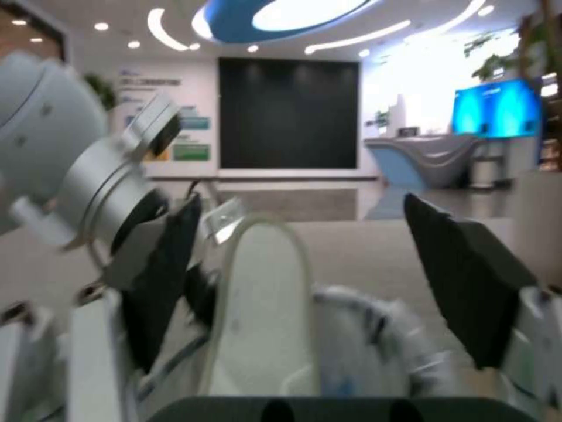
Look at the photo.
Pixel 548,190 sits 1.43 m from the camera.
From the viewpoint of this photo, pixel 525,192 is 1.53 m away.
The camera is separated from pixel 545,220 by 1.45 m.
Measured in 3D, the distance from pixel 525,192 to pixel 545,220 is 0.14 m.
